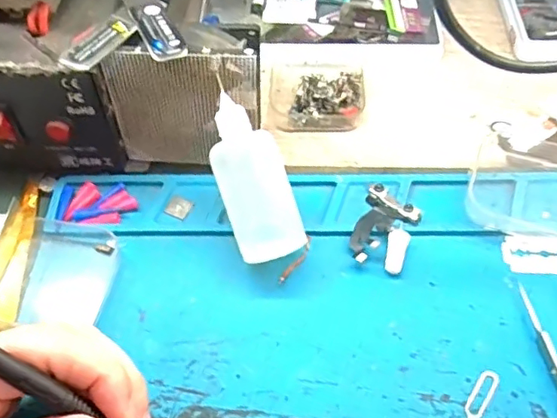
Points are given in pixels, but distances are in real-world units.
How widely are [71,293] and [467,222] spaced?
22.1 cm

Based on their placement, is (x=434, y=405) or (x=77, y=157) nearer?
(x=434, y=405)

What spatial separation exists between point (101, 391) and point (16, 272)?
0.450ft

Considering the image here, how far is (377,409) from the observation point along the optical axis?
259 millimetres

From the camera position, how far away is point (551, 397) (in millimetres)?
260

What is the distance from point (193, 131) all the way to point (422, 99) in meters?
0.16

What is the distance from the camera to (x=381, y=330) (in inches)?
11.09

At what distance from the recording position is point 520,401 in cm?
26.0

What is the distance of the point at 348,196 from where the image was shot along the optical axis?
0.33 m

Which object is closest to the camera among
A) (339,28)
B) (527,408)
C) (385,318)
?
(527,408)

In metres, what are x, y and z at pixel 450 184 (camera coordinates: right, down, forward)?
(0.101, -0.014, 0.330)

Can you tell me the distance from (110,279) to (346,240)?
131 mm

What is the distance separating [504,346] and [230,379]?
136mm

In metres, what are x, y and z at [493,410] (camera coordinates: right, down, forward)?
(0.098, 0.092, 0.257)

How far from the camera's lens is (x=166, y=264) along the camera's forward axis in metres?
0.30

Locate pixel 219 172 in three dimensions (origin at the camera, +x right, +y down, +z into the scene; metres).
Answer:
(-0.030, -0.019, 0.282)

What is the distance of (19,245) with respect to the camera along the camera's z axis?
30.8cm

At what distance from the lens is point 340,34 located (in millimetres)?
412

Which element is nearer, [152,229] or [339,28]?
[152,229]

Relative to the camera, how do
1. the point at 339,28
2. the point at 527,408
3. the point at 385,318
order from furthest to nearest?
the point at 339,28
the point at 385,318
the point at 527,408

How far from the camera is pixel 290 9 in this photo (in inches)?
16.98

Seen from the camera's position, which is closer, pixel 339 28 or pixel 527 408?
pixel 527 408

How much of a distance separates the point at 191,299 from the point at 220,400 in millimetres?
56
